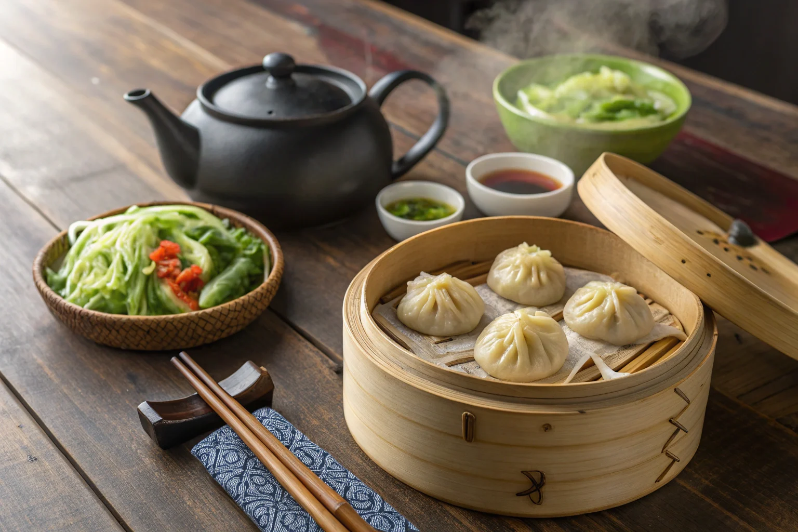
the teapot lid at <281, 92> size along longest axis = 118 mm
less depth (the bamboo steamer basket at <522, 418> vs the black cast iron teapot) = the bamboo steamer basket
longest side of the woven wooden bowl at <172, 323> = 139 mm
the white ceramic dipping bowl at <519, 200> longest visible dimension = 79 mm
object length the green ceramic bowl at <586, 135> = 144 mm
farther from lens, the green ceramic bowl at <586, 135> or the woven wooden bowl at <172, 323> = the green ceramic bowl
